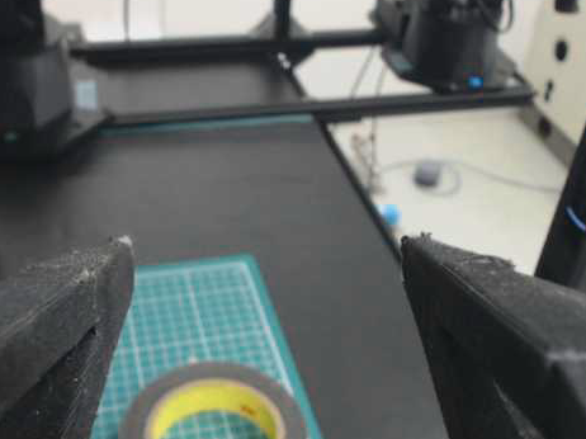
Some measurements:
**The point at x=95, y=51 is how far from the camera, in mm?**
925

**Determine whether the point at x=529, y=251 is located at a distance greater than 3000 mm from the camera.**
no

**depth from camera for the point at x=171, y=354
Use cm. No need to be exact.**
59

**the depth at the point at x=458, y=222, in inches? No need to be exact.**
80

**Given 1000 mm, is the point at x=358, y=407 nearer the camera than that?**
yes

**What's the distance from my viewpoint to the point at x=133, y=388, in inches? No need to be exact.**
22

